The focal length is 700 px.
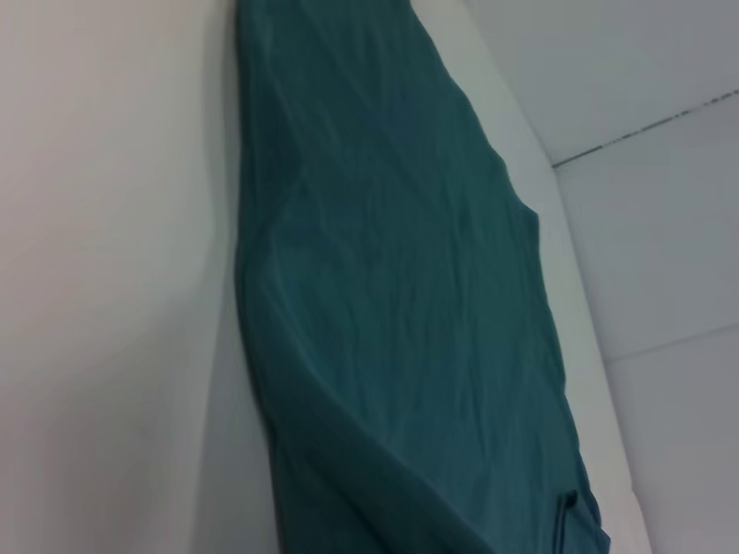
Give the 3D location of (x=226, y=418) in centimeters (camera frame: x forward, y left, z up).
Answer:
(24.2, 4.6, -4.7)

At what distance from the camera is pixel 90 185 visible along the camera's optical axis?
0.22 metres

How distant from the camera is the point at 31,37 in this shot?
0.726 ft

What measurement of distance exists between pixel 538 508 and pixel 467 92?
1.554ft

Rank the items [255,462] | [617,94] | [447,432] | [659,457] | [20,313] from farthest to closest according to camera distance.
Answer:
[617,94] → [659,457] → [447,432] → [255,462] → [20,313]

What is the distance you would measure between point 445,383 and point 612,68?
2.627 ft

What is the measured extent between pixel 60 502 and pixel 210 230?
121 millimetres

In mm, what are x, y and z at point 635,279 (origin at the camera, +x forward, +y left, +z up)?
(1051, -406, 3)

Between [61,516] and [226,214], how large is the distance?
13.9 cm

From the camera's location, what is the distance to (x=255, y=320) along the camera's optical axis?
26.7 cm

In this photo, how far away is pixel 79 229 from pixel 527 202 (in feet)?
2.48

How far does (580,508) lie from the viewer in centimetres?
59.1

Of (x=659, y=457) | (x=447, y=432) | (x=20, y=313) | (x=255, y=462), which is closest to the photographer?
(x=20, y=313)

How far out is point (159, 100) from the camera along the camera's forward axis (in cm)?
27.0

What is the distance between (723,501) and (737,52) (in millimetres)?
630

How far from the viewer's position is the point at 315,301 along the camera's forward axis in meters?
0.31

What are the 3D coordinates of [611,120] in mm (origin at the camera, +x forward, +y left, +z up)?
(1134, -399, 258)

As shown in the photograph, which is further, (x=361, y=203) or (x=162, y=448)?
(x=361, y=203)

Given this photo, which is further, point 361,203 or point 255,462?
point 361,203

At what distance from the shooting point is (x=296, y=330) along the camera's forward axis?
0.934ft

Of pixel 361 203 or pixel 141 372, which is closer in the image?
pixel 141 372

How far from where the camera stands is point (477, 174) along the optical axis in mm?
684

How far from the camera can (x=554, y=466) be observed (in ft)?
1.90
